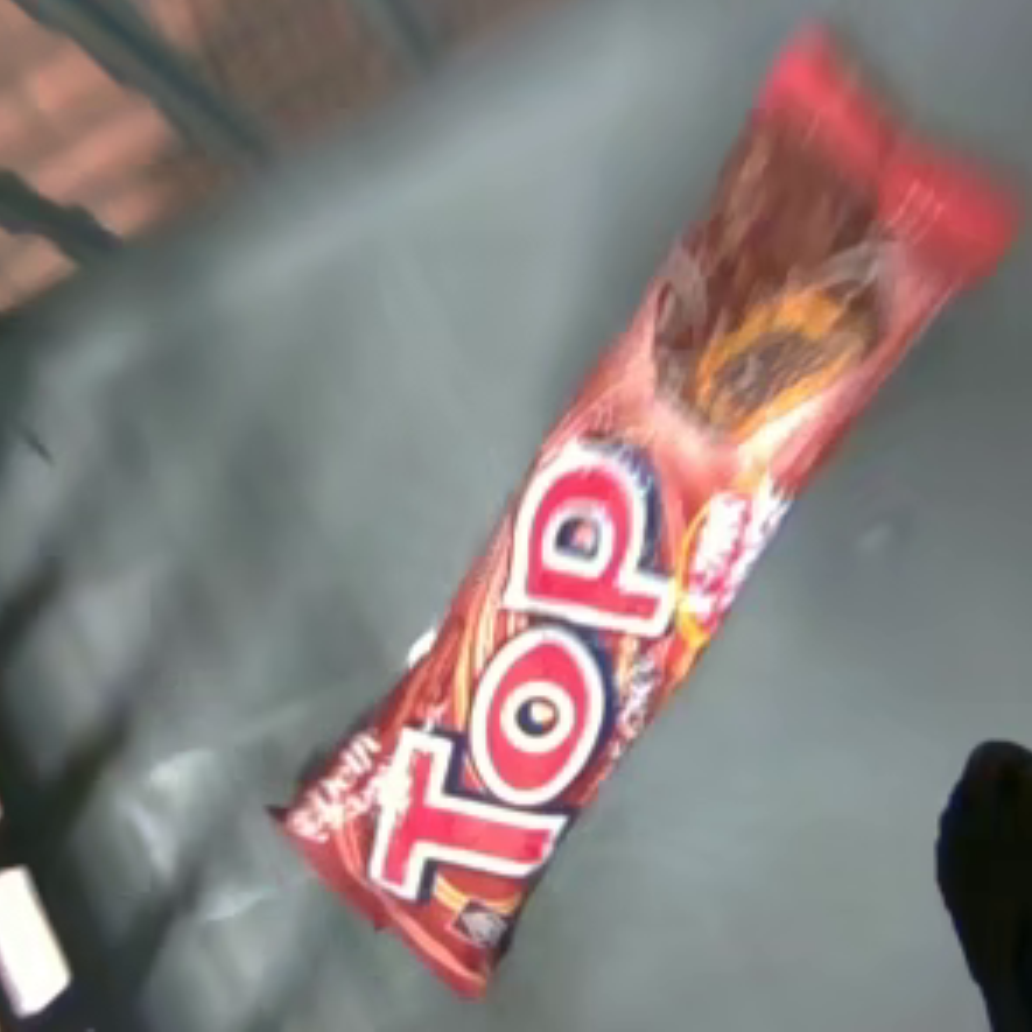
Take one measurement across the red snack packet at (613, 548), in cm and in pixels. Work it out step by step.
Physical span ~ 17.9 cm
Edges: (360, 909), (905, 134)
Span in the image = sqrt((905 - 360)**2 + (909 - 134)**2) = 947 px
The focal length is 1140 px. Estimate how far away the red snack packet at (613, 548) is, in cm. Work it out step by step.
Depth = focal length * physical span / span in the image = 1140 * 17.9 / 947 = 21.5 cm
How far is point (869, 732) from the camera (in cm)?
20.7
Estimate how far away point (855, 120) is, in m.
0.210
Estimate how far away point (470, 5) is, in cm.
19.7
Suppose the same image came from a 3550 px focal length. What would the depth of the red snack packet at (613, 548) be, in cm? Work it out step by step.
Depth = focal length * physical span / span in the image = 3550 * 17.9 / 947 = 67.1 cm
